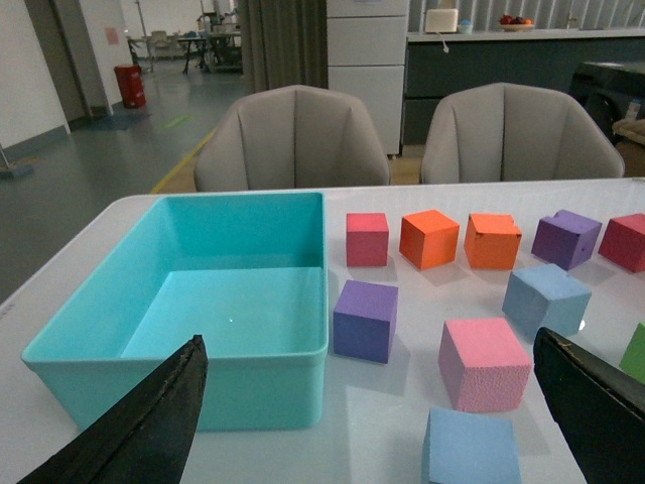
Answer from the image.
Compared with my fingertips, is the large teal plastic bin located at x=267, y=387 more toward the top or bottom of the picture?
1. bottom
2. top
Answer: 1
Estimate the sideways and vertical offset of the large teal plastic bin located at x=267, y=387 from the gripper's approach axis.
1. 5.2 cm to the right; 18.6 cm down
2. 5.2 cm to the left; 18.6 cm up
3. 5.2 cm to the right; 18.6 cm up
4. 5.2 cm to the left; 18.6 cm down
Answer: 4
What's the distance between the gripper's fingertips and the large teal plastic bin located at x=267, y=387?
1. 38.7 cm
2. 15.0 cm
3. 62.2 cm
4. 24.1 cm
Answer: 4
